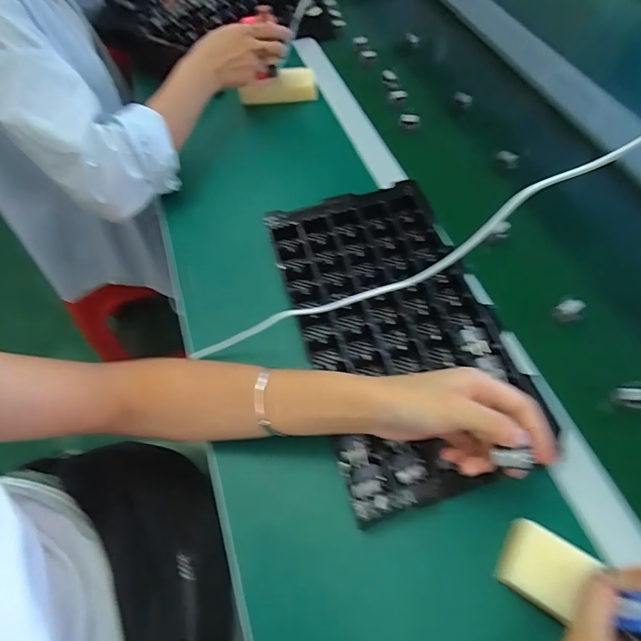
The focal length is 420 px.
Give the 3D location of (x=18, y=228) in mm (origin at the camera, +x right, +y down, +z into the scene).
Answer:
(-509, -155, 707)

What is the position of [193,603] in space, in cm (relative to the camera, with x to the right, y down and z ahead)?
(-12.4, 27.6, 40.9)

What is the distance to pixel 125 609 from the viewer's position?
0.404m

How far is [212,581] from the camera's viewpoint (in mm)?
422

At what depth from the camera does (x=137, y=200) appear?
517 millimetres

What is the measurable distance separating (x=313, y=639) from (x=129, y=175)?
51.0cm

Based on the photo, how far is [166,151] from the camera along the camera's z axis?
20.40 inches

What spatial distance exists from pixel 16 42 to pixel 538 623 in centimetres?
72.5

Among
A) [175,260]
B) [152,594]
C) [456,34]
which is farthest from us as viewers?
[456,34]

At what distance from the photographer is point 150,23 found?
0.721m

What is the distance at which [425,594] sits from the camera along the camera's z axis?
34.3 cm

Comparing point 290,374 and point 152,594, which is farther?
point 152,594

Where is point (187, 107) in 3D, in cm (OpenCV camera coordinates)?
(-19.1, -30.5, 60.0)

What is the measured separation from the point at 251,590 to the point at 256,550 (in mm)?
29

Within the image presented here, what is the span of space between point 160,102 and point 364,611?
63.5 cm

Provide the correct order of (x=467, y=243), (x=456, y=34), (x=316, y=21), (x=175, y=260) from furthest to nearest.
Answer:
(x=456, y=34), (x=316, y=21), (x=175, y=260), (x=467, y=243)

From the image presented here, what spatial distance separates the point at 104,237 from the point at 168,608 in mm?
554

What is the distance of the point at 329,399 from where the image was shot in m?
0.344

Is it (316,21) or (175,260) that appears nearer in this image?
(175,260)

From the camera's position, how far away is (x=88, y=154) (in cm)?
47.1

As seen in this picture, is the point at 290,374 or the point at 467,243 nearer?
the point at 467,243

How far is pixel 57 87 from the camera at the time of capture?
1.528 ft

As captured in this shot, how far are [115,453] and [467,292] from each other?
1.406ft
